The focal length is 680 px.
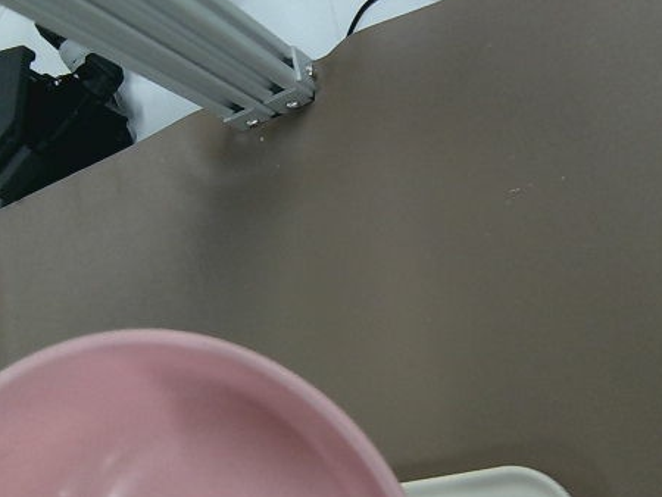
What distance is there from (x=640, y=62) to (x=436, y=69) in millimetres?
121

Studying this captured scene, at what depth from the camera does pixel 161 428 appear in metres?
0.20

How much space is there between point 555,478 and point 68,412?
266 millimetres

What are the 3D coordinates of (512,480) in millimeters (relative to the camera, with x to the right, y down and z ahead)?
(99, 126, 363)

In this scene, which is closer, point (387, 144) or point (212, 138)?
point (387, 144)

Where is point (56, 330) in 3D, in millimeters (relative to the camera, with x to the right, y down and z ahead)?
(-219, 65, 558)

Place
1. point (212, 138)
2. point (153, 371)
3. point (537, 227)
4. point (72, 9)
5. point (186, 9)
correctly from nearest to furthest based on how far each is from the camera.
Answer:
1. point (153, 371)
2. point (72, 9)
3. point (186, 9)
4. point (537, 227)
5. point (212, 138)

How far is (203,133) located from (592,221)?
0.933 feet

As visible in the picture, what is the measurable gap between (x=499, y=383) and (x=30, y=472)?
0.26 meters

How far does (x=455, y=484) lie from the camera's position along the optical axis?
1.243ft

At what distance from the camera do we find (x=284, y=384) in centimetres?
17.3

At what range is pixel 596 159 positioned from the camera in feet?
1.21

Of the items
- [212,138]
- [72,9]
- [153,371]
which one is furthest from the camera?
[212,138]

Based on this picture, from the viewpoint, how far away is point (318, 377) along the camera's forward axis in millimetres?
436

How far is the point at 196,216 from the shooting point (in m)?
0.50

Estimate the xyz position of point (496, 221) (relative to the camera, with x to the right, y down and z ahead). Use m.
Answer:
(0.097, -0.016, 0.393)

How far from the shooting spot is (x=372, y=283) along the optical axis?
0.43m

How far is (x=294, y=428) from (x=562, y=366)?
0.23m

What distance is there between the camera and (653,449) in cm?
33.5

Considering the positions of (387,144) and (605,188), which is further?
(387,144)

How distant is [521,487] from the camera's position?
0.36m

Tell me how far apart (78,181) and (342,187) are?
0.25 metres

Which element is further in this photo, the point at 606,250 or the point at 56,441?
the point at 606,250
